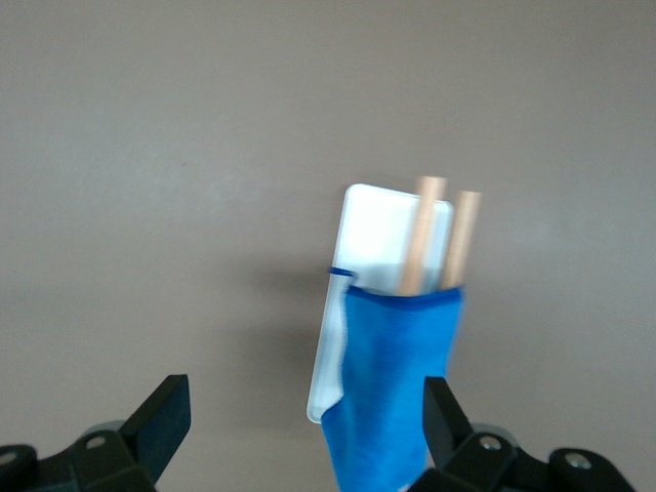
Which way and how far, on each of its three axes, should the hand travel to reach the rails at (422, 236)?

72 millimetres right / 62 millimetres up / 112 millimetres forward.

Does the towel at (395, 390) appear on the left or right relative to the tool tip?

Right.

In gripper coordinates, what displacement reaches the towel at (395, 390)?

55 millimetres right / 46 millimetres down / 112 millimetres forward.

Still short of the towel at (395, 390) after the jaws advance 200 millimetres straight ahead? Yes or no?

No.

